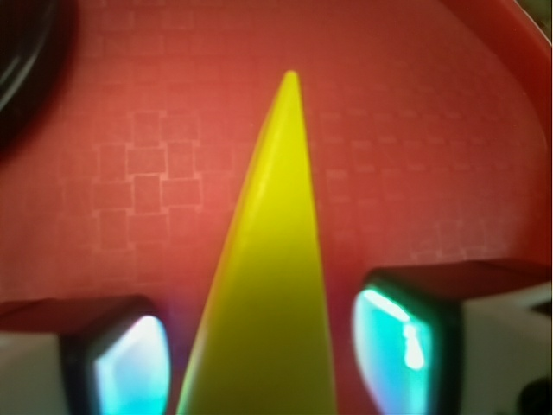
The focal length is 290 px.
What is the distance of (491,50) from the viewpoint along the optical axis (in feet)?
0.298

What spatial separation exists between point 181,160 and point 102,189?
20mm

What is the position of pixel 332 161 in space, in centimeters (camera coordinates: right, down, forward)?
(1.9, -1.4, 7.7)

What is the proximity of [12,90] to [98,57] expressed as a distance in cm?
2.3

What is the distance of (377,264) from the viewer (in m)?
0.075

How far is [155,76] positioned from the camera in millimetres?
74

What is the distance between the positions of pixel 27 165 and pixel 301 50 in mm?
79

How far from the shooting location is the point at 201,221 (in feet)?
0.231

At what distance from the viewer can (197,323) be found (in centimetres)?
6.7

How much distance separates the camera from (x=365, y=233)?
7.6cm

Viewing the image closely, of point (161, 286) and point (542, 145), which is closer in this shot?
point (161, 286)

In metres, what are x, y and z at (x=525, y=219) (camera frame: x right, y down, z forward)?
(0.084, 0.002, 0.084)

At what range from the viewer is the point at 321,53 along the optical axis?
0.267ft

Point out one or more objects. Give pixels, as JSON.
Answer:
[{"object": "block", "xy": [269, 286]}]

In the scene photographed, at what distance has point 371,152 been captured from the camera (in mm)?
79
